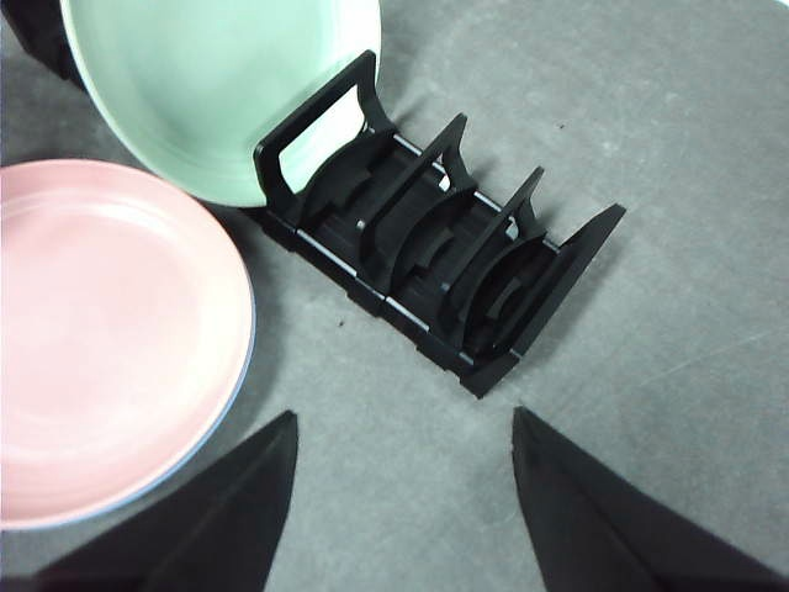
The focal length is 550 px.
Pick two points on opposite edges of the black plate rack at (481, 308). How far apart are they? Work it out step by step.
Actual size ≈ 18.0 cm
Opposite edges: (290, 116), (557, 307)
Size in the image = √((557 - 290)² + (307 - 116)²) = 328 px
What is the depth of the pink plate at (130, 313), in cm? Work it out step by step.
Actual size ≈ 18.8 cm
Opposite edges: (127, 168), (127, 500)
Size in the image = 500 - 168 = 332 px
Distance = focal length × actual size / size in the image = 550 × 18.8 / 332 = 31.1 cm
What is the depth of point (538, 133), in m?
0.434
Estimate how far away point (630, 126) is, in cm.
44.9
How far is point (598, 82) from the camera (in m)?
0.464
